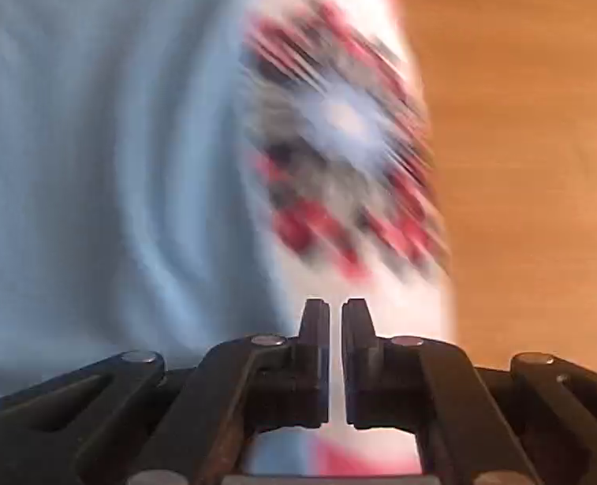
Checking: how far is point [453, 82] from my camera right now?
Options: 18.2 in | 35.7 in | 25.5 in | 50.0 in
35.7 in
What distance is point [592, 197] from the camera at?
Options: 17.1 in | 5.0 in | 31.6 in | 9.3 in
31.6 in
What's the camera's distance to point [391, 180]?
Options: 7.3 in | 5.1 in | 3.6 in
7.3 in
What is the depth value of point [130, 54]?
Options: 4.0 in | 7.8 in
7.8 in
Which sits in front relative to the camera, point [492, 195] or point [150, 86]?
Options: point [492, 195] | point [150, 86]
point [150, 86]
